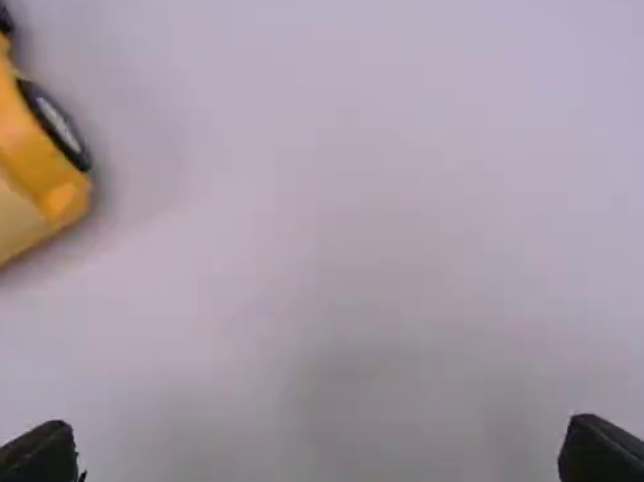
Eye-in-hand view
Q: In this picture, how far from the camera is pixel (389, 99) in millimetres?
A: Approximately 157 mm.
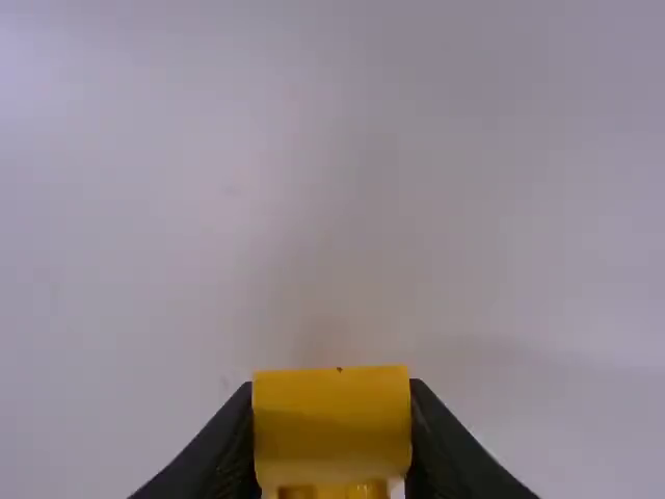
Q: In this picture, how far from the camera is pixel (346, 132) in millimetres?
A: Approximately 121 mm.
